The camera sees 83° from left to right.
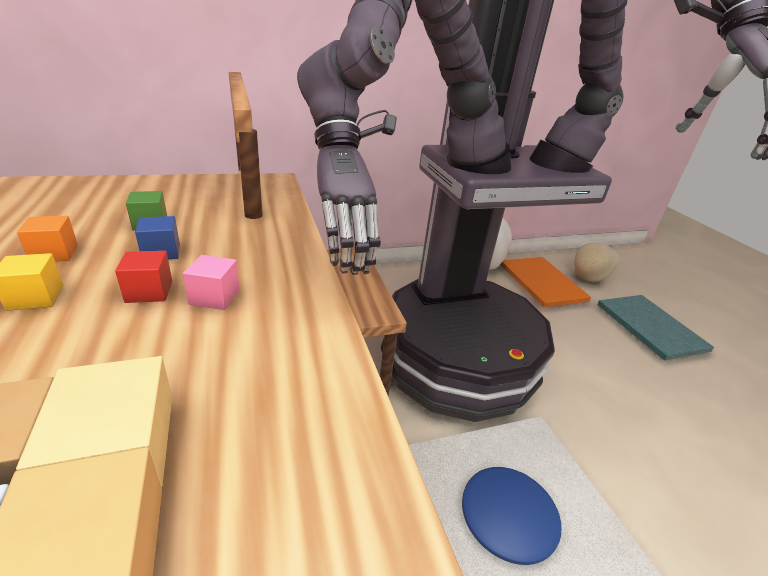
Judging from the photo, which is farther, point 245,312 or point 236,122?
point 236,122

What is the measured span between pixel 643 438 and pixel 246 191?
4.964ft

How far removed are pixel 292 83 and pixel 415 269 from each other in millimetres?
1075

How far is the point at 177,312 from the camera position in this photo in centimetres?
60.9

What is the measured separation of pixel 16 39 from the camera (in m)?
1.424

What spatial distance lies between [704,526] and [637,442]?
28.8 centimetres

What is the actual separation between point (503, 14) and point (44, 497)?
1322mm

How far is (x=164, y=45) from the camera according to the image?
5.091 feet

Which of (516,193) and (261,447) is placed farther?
(516,193)

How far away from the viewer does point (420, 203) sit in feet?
7.318

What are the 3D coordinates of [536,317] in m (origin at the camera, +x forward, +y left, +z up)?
(1.603, -0.565, -0.109)

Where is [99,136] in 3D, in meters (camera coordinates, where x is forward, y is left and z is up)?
(1.643, 1.081, 0.575)

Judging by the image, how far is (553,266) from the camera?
7.942 feet

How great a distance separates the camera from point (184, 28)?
1.543m

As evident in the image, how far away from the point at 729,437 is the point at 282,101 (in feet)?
6.905

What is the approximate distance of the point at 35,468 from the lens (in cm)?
32.4

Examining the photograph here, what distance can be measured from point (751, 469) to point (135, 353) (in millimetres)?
1840

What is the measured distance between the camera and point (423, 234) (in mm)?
2342

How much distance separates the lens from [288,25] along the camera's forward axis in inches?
64.30

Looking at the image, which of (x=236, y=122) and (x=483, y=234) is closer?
(x=236, y=122)

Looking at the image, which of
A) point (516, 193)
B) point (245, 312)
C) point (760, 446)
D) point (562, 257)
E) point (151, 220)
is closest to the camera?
point (245, 312)

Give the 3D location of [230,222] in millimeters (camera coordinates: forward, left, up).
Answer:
(860, 305, 130)

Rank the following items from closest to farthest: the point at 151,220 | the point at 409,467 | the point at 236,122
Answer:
the point at 409,467
the point at 151,220
the point at 236,122
